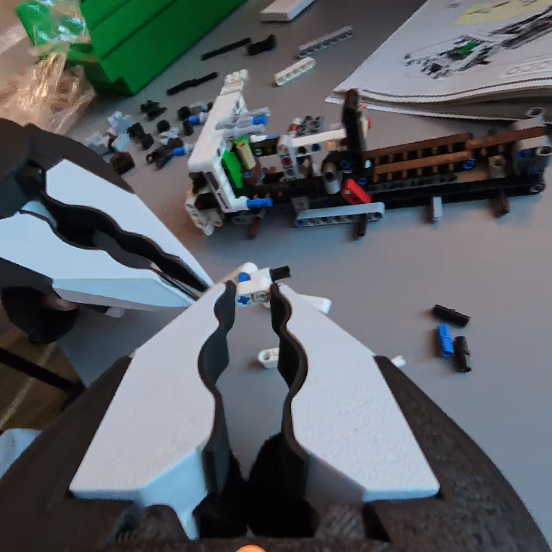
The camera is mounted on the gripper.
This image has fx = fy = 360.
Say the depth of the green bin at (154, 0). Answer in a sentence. The depth of the green bin at (154, 0) is 460 mm.
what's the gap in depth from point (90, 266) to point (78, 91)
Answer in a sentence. From the camera, point (78, 91) is more distant than point (90, 266) by 318 mm.
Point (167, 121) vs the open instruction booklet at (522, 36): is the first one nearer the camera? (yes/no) no
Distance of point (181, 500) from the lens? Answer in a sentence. The distance from the camera to point (181, 500) is 63 mm.
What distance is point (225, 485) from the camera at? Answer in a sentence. The image puts point (225, 485) at a depth of 151 mm.
